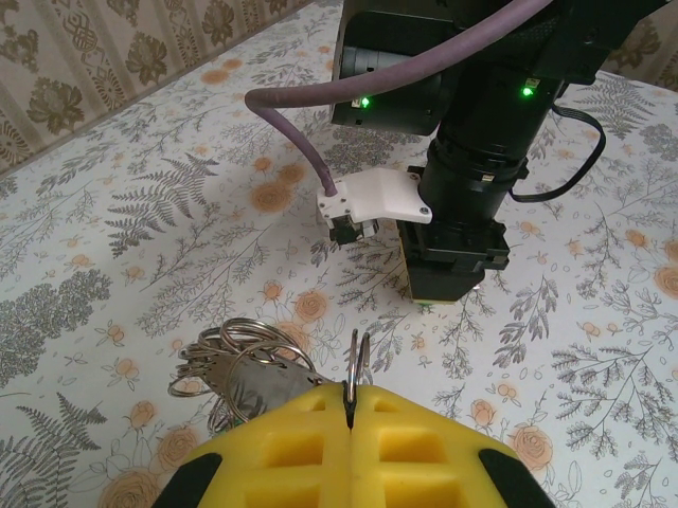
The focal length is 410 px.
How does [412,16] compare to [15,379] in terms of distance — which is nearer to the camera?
[412,16]

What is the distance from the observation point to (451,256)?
263 millimetres

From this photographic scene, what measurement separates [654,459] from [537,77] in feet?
0.91

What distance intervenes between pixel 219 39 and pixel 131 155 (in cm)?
30.0

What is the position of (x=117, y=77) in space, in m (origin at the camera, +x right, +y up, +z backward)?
(-0.310, 0.243, -0.561)

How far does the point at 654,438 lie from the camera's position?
295 millimetres

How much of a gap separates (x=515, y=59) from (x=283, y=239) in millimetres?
268

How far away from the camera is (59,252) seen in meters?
0.40

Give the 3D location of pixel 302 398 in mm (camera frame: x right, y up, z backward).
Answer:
(-8, -29, -82)

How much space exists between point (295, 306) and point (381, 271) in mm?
87

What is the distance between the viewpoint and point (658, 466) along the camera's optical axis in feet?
0.93

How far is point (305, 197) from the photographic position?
44.5cm

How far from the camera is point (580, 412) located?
0.31 m

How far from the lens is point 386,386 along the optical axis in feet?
1.05

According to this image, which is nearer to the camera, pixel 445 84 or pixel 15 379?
pixel 445 84

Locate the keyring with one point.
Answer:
(357, 360)

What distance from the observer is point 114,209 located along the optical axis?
436 millimetres

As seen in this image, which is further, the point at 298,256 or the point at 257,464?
the point at 298,256

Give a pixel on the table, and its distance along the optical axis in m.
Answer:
(159, 212), 0.432 m
